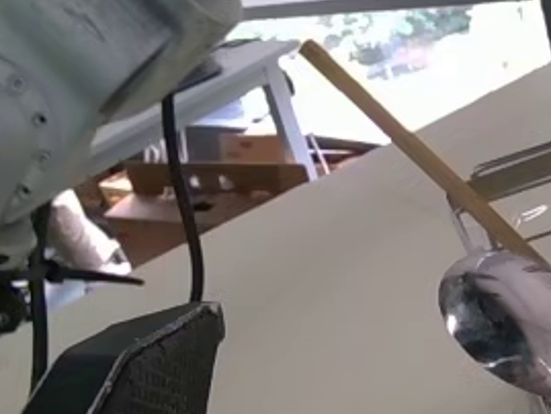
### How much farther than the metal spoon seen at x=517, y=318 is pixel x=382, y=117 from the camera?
About 7.0 cm.

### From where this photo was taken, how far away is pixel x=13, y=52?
24.3 cm or so.

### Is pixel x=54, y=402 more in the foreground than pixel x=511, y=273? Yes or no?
yes

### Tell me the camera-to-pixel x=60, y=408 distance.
Roughly 7.0 cm from the viewpoint.

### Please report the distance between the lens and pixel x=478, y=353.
About 20.8 cm from the camera.

